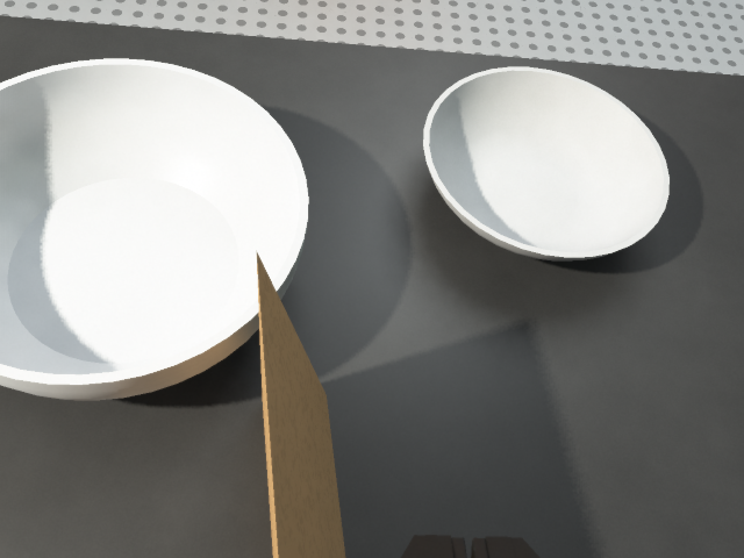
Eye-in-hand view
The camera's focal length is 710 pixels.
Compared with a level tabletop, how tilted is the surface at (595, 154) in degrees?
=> 39
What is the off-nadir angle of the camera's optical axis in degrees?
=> 33
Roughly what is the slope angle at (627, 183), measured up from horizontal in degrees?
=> 47
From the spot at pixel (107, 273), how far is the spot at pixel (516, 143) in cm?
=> 22.9
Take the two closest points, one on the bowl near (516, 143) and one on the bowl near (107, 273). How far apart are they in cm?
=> 6.6
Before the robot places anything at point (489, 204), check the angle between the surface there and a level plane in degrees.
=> 0
